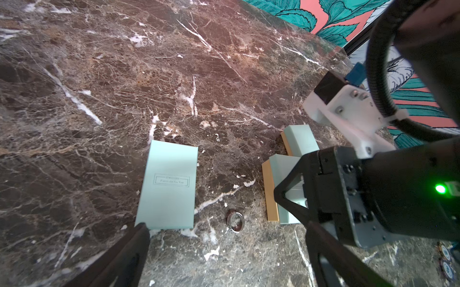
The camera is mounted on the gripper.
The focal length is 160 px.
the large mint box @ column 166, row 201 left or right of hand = Left
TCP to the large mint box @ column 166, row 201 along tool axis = 0.05 m
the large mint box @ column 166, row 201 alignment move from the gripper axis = Left 0.06 m; down 0.03 m
